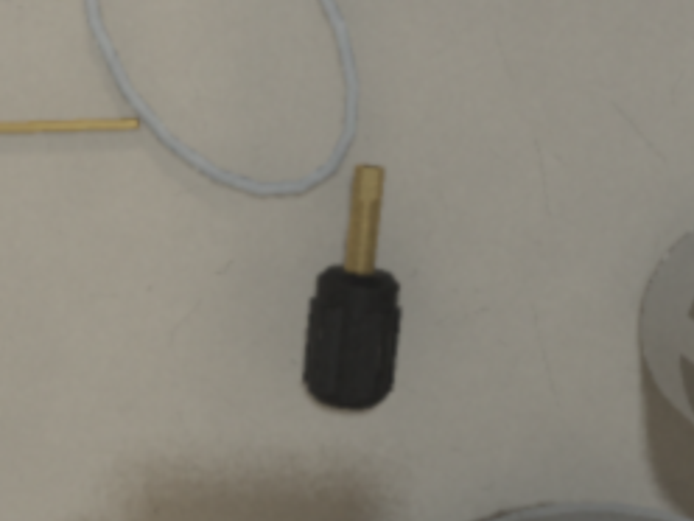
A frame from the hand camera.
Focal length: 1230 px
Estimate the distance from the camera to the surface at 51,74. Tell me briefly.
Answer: The depth is 14.7 in.
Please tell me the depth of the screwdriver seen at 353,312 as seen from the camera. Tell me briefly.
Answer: The camera is 14.2 in from the screwdriver seen at 353,312.
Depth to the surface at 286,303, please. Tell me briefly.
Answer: It's about 15.2 in away.
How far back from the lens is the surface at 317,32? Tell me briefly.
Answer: The depth is 14.8 in.
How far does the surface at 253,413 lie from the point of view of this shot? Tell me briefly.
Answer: The surface at 253,413 sits about 15.4 in away.
